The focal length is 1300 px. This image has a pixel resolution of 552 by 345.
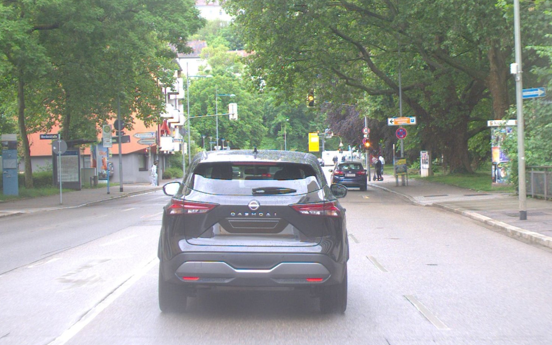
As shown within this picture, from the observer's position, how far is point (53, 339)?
10735 millimetres

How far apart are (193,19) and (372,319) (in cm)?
3883

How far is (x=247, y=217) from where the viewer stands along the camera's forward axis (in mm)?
11441

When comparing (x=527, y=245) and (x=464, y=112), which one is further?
(x=464, y=112)

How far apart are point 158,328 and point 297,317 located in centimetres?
150

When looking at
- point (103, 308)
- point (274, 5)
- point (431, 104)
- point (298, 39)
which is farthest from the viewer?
point (431, 104)

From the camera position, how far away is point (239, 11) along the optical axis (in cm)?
7712

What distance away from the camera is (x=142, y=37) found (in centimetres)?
5740

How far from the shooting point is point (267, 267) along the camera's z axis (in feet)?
37.7

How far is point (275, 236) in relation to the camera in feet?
37.9

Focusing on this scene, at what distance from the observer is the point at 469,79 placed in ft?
220

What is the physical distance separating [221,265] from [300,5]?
54.5 m

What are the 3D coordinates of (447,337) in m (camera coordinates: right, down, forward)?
(1.46, 1.40, 11.02)

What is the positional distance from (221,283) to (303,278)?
2.38 ft

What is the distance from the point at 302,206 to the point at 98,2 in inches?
1464

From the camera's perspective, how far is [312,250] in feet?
37.7

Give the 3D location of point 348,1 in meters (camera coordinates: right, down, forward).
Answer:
(3.78, -8.84, 67.49)

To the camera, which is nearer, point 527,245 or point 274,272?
point 274,272

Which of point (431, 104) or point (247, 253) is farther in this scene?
point (431, 104)

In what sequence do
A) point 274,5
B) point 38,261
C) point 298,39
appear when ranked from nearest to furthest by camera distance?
point 38,261 < point 274,5 < point 298,39

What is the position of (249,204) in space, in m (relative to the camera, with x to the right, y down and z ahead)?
(-0.24, 0.28, 11.52)

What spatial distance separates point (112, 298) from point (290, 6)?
52.3m

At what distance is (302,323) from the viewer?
1162cm
